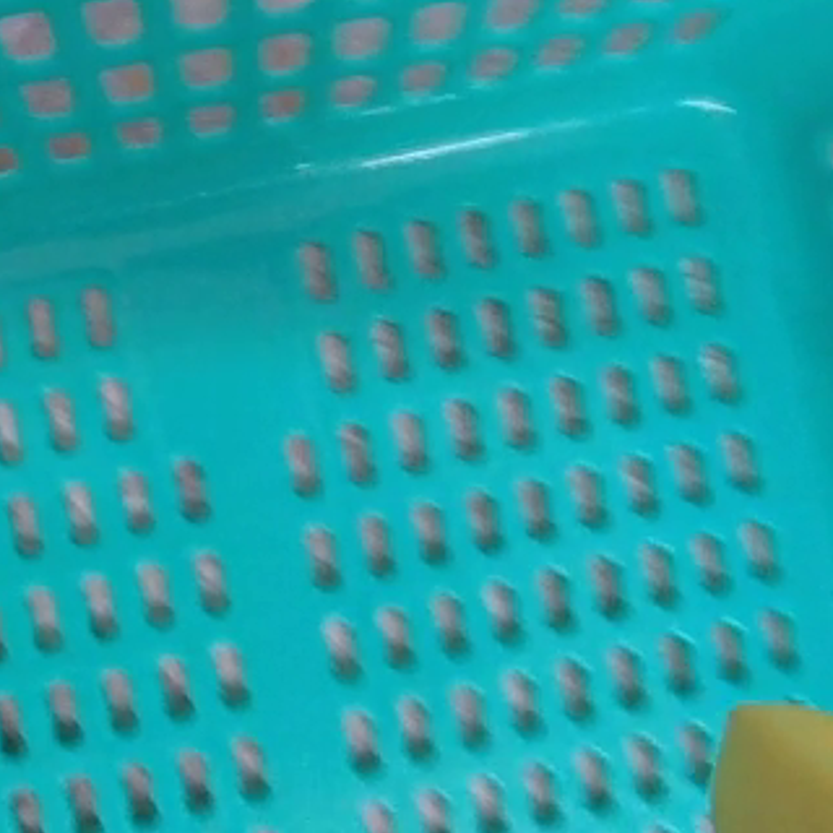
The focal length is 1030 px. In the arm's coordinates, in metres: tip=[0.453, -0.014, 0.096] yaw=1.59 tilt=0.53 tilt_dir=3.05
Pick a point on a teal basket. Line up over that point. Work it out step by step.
Teal basket: pixel (277, 298)
Going straight down, the gripper lands at: (250, 607)
Offset right in the image ≈ 0.005 m
Offset up in the image ≈ 0.058 m
Image right, in the arm's axes = (cos(yaw), sin(yaw)) = (cos(1.59), sin(1.59)) = (-0.019, 1.000)
Image up, in the arm's axes = (-sin(yaw), cos(yaw)) = (-1.000, -0.019)
Move = offset right · image right + offset up · image up = 0.005 · (-0.019, 1.000) + 0.058 · (-1.000, -0.019) = (-0.058, 0.004) m
Target = tip + move = (0.453, -0.014) + (-0.058, 0.004) = (0.395, -0.010) m
Distance to move = √((-0.058)² + 0.004²) = 0.058 m
Lined up to begin with (within 0.02 m)? 0.058 ≥ 0.02, so no
